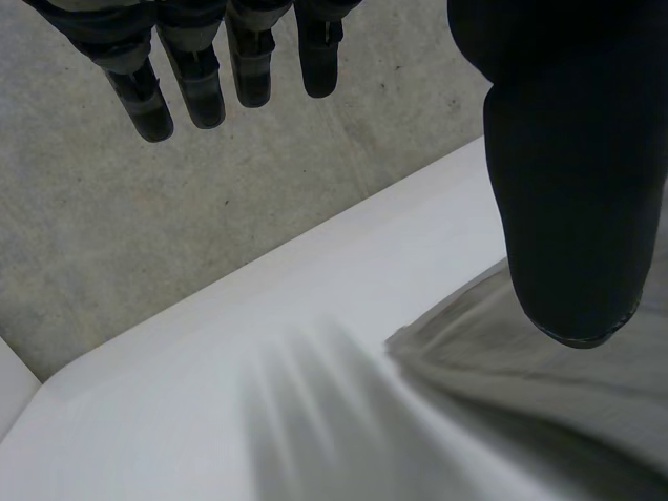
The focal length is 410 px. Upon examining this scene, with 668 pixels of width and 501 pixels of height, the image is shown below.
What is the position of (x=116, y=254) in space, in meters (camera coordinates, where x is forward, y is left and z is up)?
(0.595, 0.315, -0.006)

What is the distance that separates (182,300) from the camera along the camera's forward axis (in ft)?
2.055

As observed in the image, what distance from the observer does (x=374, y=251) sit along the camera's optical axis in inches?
18.20

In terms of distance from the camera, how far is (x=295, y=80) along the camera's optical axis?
2.047 ft

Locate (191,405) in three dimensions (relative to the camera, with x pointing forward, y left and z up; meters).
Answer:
(0.338, 0.117, -0.128)

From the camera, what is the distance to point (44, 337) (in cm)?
58.7

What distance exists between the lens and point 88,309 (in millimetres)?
598

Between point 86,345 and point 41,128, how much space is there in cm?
30.8

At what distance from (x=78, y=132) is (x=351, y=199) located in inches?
15.88

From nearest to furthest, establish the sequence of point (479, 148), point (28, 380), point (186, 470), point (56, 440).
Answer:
1. point (186, 470)
2. point (56, 440)
3. point (28, 380)
4. point (479, 148)

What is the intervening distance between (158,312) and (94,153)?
9.57 inches

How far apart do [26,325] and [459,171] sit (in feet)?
2.144

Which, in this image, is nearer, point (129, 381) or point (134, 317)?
point (129, 381)

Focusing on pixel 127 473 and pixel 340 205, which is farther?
pixel 340 205

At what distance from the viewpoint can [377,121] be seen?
2.225ft

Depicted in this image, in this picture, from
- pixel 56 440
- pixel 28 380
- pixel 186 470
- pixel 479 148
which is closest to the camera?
pixel 186 470

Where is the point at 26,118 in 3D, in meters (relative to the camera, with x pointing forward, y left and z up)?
(0.531, 0.397, 0.171)

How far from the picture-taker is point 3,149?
20.85 inches

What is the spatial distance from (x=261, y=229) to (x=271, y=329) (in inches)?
11.01

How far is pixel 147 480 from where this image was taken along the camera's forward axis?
27.6cm

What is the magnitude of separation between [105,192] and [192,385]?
1.140 feet

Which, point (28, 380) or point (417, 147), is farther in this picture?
point (417, 147)

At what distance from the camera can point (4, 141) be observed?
1.734 ft
